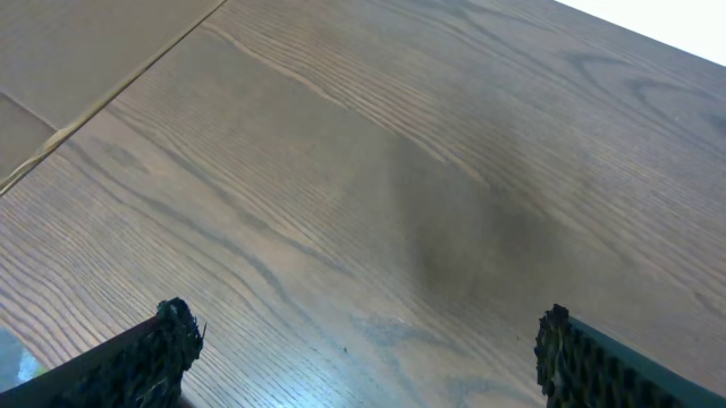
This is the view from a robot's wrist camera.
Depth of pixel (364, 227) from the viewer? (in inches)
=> Approx. 17.0 inches
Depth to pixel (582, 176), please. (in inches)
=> Approx. 17.6 inches
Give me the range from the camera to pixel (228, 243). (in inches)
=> Approx. 17.0 inches
